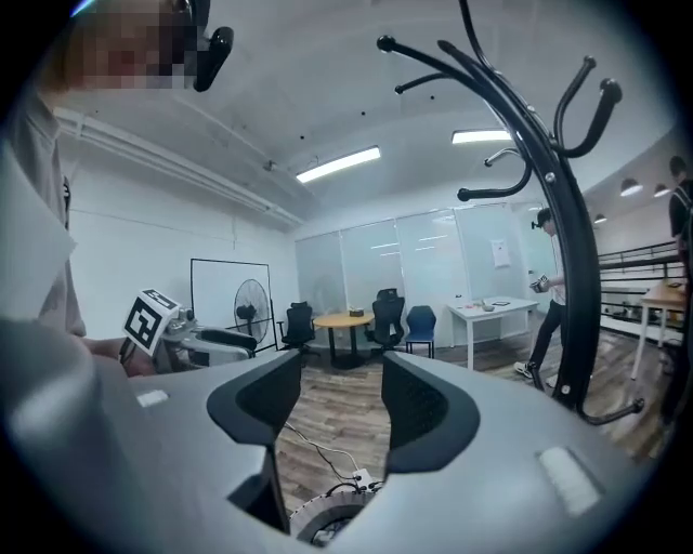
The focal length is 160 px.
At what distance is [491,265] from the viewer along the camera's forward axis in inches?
85.07

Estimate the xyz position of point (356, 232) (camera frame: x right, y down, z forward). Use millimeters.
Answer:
(235, -756, 3040)

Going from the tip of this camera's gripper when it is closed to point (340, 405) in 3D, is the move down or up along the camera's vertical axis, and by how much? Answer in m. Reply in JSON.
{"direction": "down", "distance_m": 1.329}

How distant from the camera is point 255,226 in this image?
2.81 metres

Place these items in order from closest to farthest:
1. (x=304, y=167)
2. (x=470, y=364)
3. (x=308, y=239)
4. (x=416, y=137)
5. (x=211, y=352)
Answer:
(x=211, y=352) → (x=470, y=364) → (x=416, y=137) → (x=304, y=167) → (x=308, y=239)

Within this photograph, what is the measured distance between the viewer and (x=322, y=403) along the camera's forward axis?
1464 mm

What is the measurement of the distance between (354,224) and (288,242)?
1589mm

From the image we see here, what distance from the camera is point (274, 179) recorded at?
2582 mm

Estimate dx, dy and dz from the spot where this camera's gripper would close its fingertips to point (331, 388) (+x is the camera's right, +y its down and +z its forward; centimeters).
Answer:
(-14.4, 136.7, 161.8)

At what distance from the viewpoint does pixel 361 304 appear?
115.52 inches

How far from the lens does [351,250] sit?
3.06 m

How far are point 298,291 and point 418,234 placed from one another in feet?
8.71

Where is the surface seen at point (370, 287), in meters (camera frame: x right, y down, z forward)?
(0.475, 0.277, 2.890)

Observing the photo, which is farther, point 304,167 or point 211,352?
point 304,167

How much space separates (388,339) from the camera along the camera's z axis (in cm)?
215.3

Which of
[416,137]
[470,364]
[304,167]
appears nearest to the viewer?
[470,364]

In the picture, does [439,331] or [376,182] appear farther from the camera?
[376,182]

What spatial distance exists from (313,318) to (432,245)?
8.741 ft

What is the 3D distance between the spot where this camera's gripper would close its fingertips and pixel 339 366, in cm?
262.5

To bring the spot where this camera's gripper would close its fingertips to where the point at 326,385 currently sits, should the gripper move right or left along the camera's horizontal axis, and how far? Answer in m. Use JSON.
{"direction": "left", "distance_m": 0.218}

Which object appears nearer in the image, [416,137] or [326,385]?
[326,385]

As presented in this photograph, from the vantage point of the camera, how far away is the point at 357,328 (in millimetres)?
2861

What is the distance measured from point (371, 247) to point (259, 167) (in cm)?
238.6

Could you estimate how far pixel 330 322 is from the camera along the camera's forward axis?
7.530ft

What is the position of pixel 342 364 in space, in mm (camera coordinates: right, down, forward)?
(-26, 1465, 2384)

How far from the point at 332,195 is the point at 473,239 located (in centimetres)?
279.5

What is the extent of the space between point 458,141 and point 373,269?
7.622 ft
